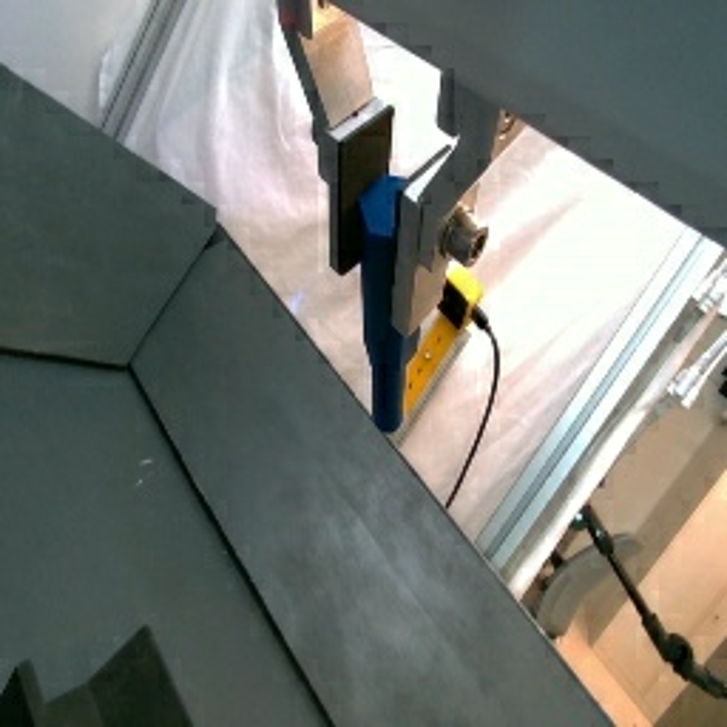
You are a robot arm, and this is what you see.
<question>How much further from the camera does pixel (705, 492) appear to be than pixel (80, 55) (centimetres)?</question>
<answer>108.4 centimeters</answer>
<question>What is the distance between the camera and pixel (149, 29) (centimetres)?</question>
<answer>87.2 centimeters</answer>
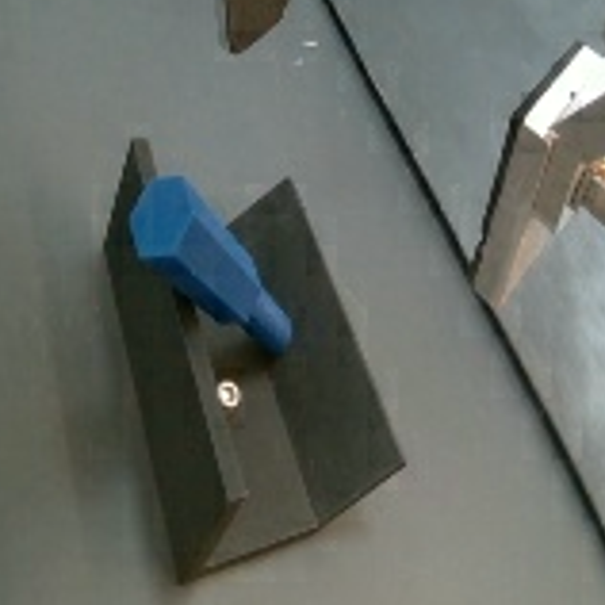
<question>What is the distance between the camera and pixel (220, 358) (centimetres)?</question>
<answer>26.2 centimeters</answer>
